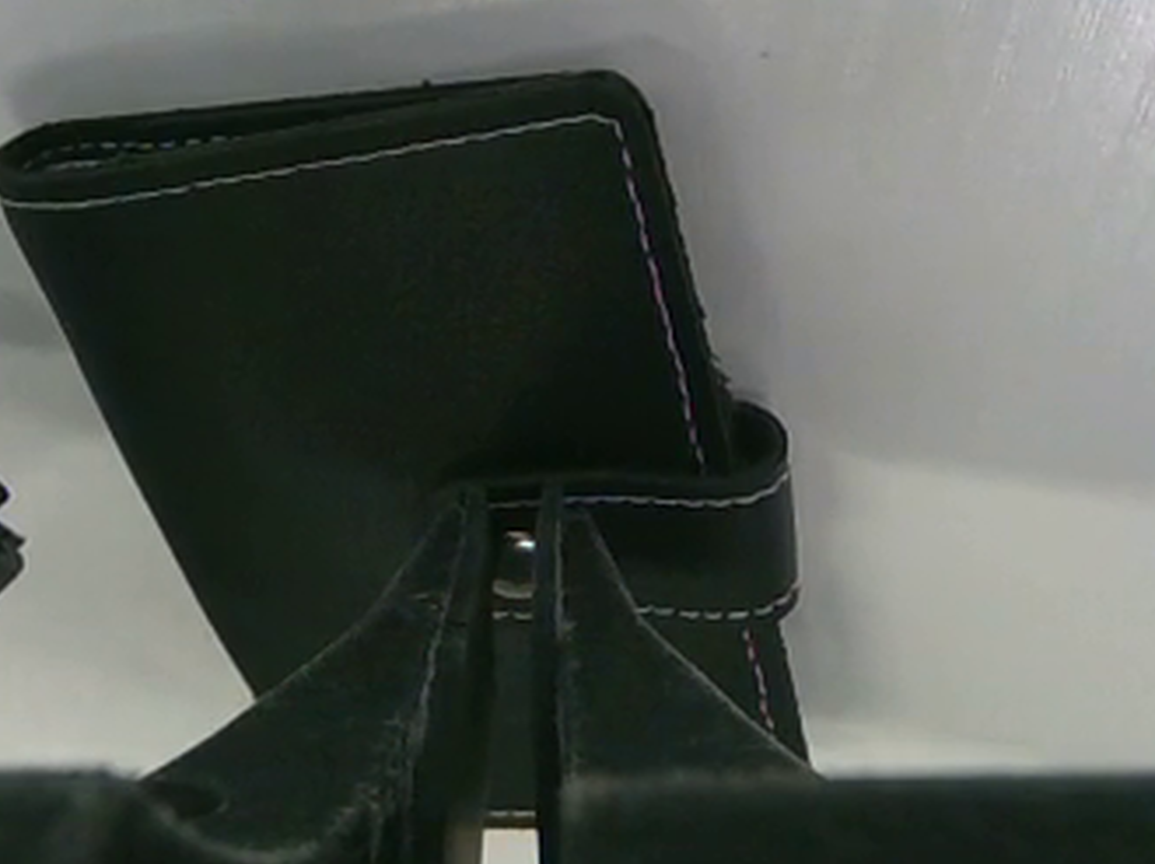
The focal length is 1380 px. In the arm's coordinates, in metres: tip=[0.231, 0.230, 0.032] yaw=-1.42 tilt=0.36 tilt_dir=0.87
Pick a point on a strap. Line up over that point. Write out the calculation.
Strap: pixel (677, 540)
Where the gripper would land: (534, 492)
Gap right in the image ≈ 0.017 m
Gap up in the image ≈ -0.001 m
Image right, in the arm's axes = (cos(yaw), sin(yaw)) = (cos(-1.42), sin(-1.42)) = (0.150, -0.989)
Image up, in the arm's axes = (-sin(yaw), cos(yaw)) = (0.989, 0.150)
Move = gap right · image right + gap up · image up = 0.017 · (0.150, -0.989) + (-0.001) · (0.989, 0.150) = (0.002, -0.017) m
Goal = tip + move = (0.231, 0.230) + (0.002, -0.017) = (0.233, 0.213) m
Length of the move = √(0.002² + (-0.017)²) = 0.017 m
Lined up already (within 0.02 m)? 0.017 < 0.02, so yes
